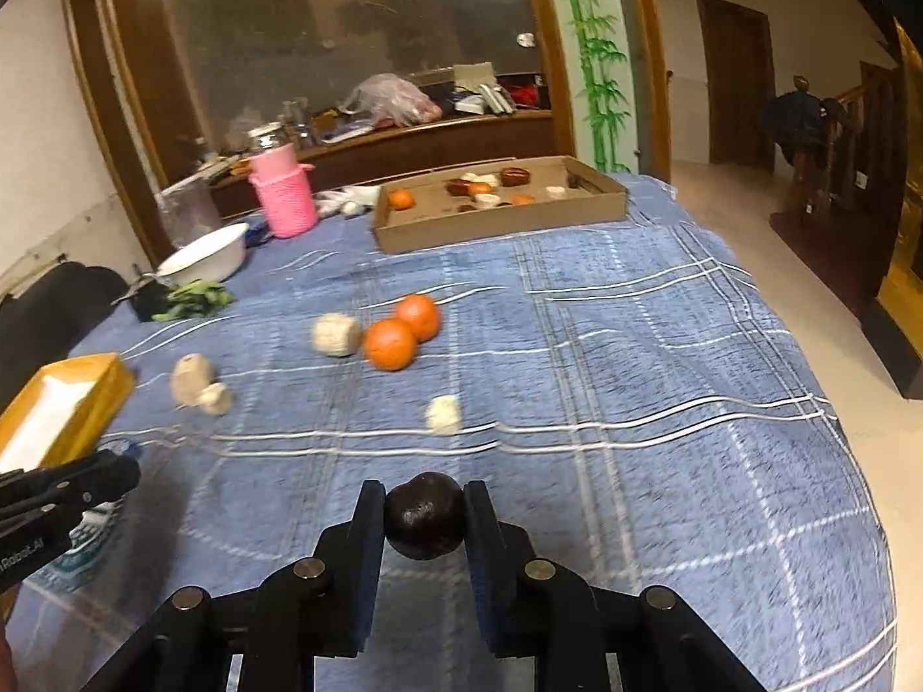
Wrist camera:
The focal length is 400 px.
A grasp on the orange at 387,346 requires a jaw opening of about 4 centimeters.
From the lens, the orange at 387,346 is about 26 centimeters away.
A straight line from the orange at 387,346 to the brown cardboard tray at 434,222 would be 21 centimeters long.
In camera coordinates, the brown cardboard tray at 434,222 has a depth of 40 centimeters.
